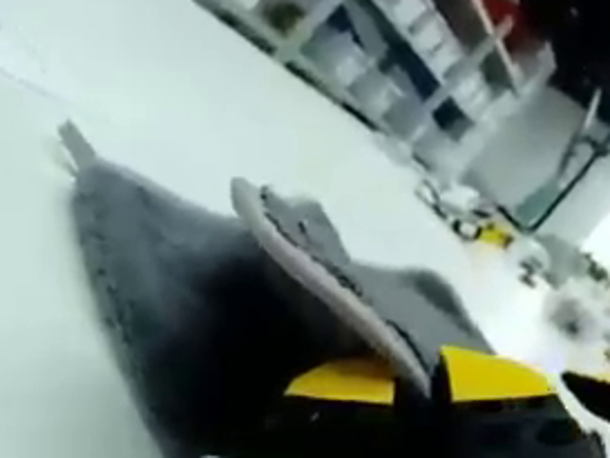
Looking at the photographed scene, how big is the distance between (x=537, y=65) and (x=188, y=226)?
504.4cm

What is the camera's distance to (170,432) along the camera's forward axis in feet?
0.48

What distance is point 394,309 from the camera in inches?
14.51

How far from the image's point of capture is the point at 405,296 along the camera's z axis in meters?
0.41

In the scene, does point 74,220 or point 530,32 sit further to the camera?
point 530,32

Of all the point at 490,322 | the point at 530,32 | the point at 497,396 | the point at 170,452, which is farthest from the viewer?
the point at 530,32

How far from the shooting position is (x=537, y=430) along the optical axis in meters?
0.07

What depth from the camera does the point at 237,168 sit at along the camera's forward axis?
0.38 meters

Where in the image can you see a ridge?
(316, 253)

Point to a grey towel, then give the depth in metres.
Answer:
(168, 296), 0.199 metres

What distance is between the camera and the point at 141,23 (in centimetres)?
47.0

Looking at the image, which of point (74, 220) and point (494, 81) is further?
point (494, 81)

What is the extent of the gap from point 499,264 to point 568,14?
386.6 centimetres

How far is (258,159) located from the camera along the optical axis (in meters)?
0.43

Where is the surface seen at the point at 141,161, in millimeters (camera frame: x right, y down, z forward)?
(-98, -36, 272)

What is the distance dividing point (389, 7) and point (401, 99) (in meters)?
0.92

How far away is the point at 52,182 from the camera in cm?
19.4

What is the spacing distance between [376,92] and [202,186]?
3060mm

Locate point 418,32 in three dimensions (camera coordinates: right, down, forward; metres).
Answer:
(0.711, -1.263, 2.827)
